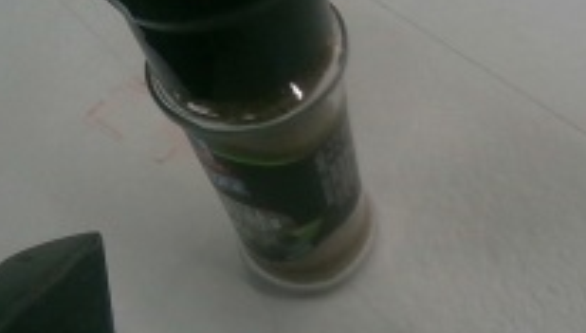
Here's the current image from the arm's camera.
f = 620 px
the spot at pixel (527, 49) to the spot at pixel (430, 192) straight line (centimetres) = 7.2
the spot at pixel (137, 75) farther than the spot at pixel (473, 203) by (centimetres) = 6.7
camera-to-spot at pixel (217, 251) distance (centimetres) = 19.8
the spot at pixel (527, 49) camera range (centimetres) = 22.3
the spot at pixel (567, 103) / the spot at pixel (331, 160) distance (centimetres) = 10.8
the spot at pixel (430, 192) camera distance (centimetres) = 19.4
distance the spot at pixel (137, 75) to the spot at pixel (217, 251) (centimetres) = 9.3
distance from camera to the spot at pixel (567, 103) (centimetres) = 20.4
